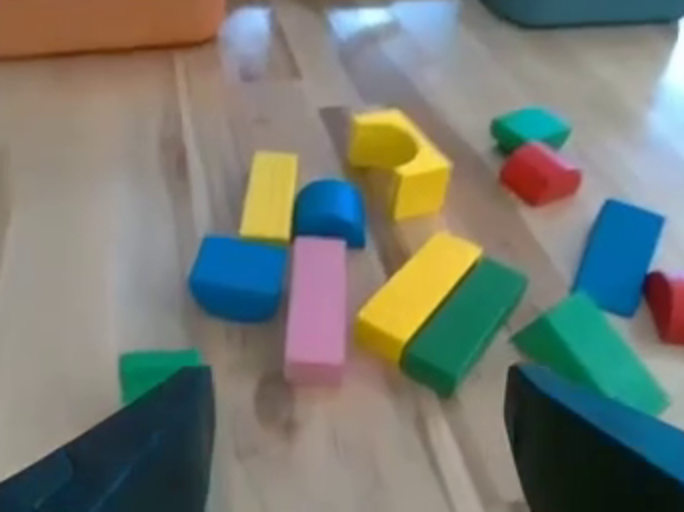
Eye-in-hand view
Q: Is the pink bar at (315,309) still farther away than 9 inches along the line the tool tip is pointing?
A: no
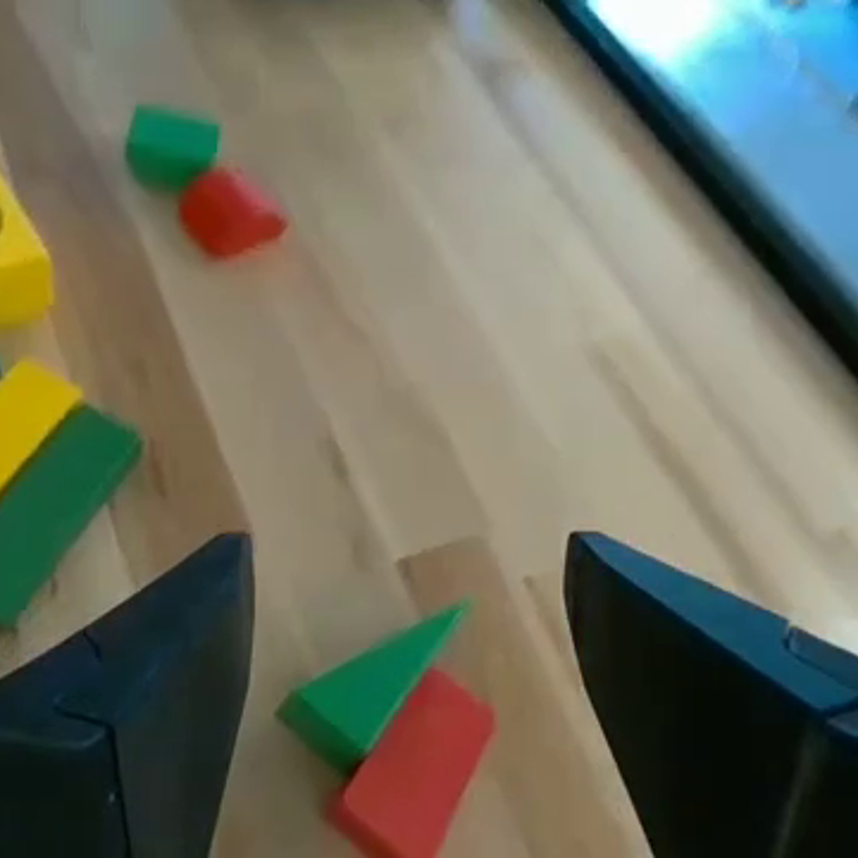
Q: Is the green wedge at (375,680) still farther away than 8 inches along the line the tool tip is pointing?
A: no
